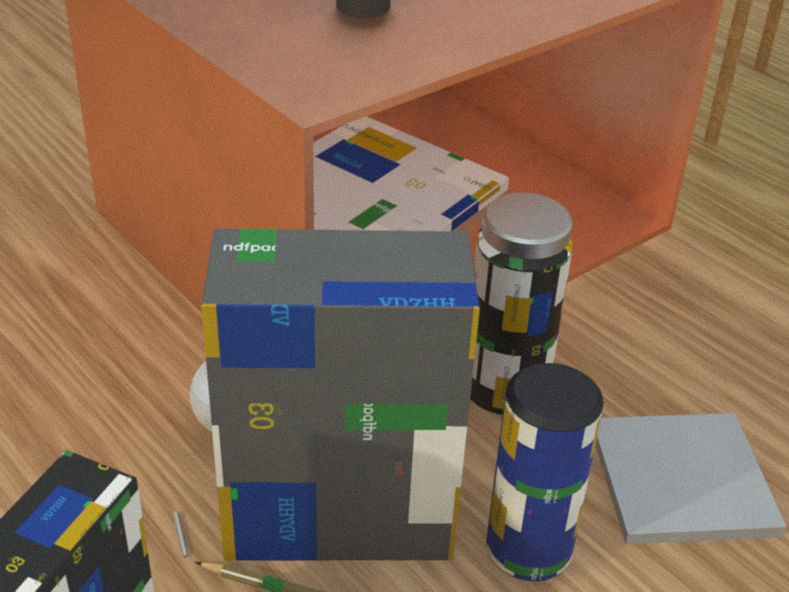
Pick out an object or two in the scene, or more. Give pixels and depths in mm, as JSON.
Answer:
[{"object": "box", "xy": [339, 390], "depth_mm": 603}]

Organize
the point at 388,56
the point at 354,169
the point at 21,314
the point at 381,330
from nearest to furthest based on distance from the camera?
1. the point at 381,330
2. the point at 388,56
3. the point at 21,314
4. the point at 354,169

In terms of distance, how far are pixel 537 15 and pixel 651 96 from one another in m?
0.196

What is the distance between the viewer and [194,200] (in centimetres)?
80.1

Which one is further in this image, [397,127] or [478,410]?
[397,127]

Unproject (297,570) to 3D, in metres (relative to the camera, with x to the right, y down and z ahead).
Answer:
(-0.058, 0.164, 0.685)

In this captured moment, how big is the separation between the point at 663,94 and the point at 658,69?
0.066ft

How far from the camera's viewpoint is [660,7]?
2.642 ft

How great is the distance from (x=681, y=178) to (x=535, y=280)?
0.951 ft

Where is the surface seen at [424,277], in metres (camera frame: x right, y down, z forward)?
(0.016, -0.009, 0.588)

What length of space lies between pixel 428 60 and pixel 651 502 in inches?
12.29

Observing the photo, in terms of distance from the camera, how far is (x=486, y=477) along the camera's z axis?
749mm

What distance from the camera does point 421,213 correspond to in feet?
3.119

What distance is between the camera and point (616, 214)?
982 millimetres

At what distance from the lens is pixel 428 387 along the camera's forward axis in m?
0.604

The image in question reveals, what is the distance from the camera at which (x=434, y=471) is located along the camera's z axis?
0.644 m

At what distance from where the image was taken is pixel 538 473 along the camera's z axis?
623 mm

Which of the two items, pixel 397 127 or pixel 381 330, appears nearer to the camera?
pixel 381 330
